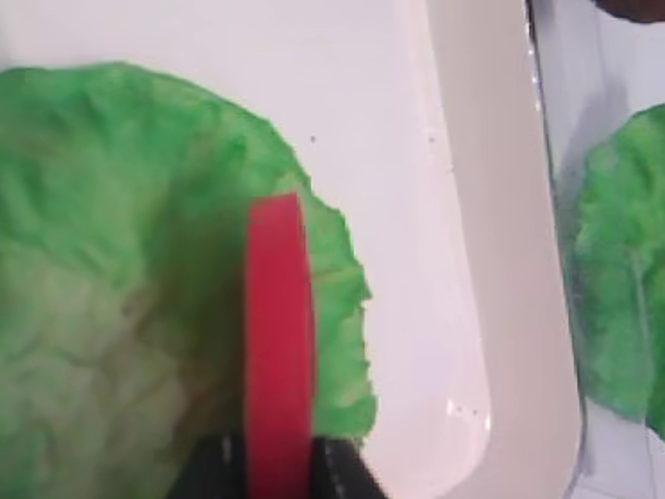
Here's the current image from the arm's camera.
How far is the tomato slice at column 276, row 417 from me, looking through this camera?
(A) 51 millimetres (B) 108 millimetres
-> B
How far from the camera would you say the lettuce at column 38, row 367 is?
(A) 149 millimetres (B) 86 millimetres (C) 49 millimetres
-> A
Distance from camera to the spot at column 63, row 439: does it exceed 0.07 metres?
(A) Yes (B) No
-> A
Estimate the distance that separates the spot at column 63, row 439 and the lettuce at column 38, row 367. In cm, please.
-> 1.4 centimetres
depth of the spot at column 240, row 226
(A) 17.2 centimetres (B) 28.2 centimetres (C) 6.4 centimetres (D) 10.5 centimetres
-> A
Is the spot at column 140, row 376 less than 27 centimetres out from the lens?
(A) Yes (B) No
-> A
